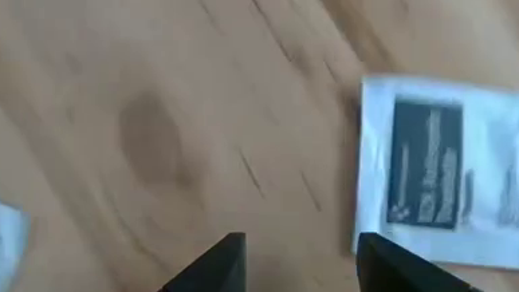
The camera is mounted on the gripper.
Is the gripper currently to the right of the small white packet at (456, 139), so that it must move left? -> no
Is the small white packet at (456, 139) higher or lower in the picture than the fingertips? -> higher
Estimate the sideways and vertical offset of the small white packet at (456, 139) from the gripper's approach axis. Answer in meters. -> right by 0.05, up by 0.02
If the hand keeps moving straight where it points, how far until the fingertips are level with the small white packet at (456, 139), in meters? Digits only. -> 0.03
